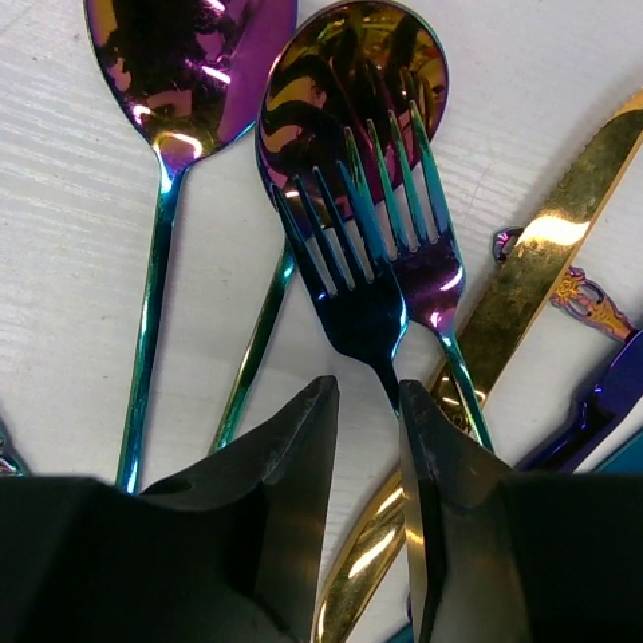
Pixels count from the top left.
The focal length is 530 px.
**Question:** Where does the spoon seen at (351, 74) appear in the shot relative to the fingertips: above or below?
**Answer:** Above.

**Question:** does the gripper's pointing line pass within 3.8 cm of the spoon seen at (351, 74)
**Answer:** Nope.

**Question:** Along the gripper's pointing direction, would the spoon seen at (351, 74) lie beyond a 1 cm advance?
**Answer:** Yep.

